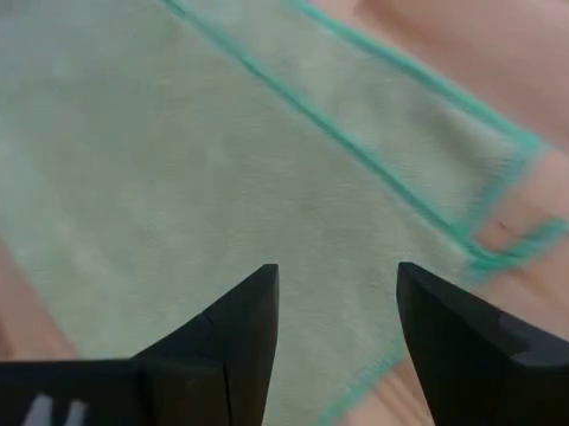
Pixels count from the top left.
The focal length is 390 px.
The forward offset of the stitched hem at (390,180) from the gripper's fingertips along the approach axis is 6.5 cm.
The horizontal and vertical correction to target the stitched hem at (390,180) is 2.6 cm right and 1.1 cm up.
